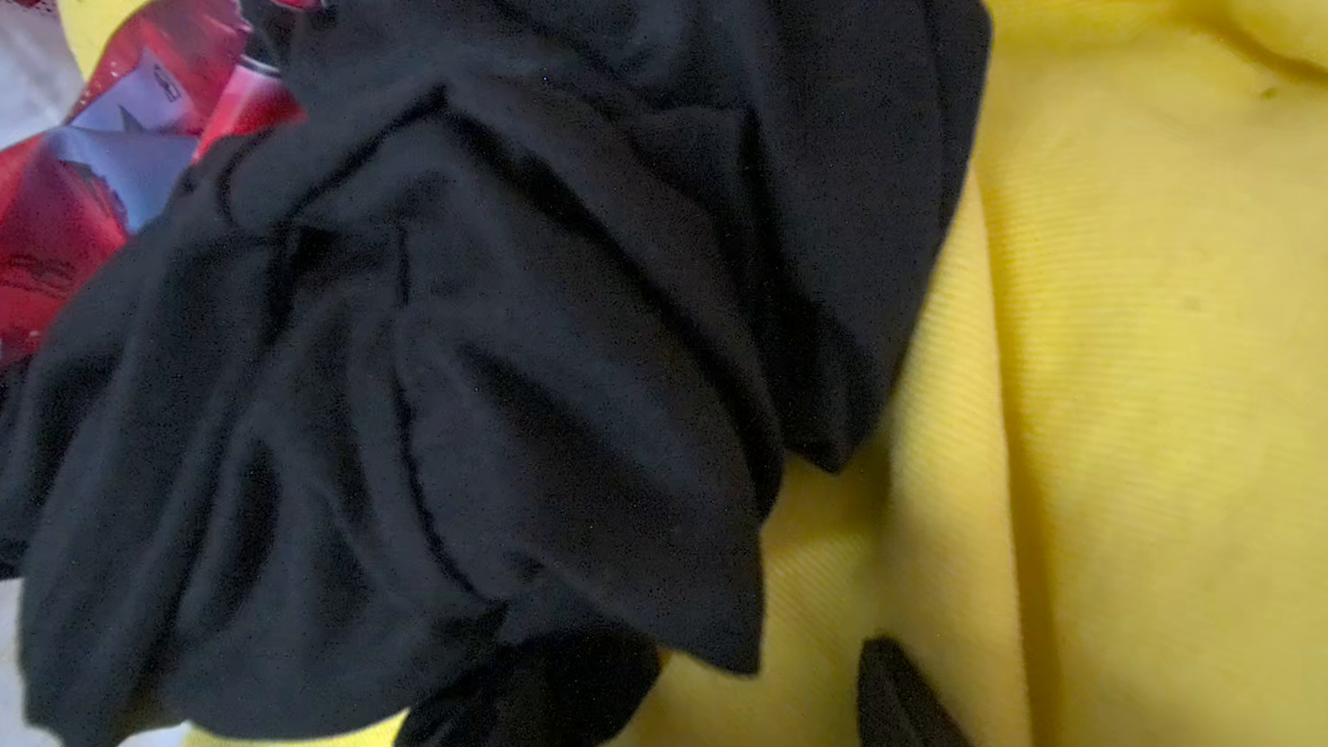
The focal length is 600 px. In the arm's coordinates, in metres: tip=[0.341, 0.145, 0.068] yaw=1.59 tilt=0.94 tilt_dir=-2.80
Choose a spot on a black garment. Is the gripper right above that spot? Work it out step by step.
Black garment: pixel (489, 281)
Going straight down, the gripper lands at: (703, 683)
Error right in the picture ≈ -0.002 m
Error up in the picture ≈ 0.041 m
Picture right, in the arm's axes = (cos(yaw), sin(yaw)) = (cos(1.59), sin(1.59)) = (-0.019, 1.000)
Picture up, in the arm's axes = (-sin(yaw), cos(yaw)) = (-1.000, -0.019)
Move = error right × picture right + error up × picture up = -0.002 × (-0.019, 1.000) + 0.041 × (-1.000, -0.019) = (-0.041, -0.003) m
New position = tip + move = (0.341, 0.145) + (-0.041, -0.003) = (0.300, 0.142) m
Distance to move = √((-0.041)² + (-0.003)²) = 0.041 m
Lined up (within 0.02 m)? 0.041 ≥ 0.02, so no
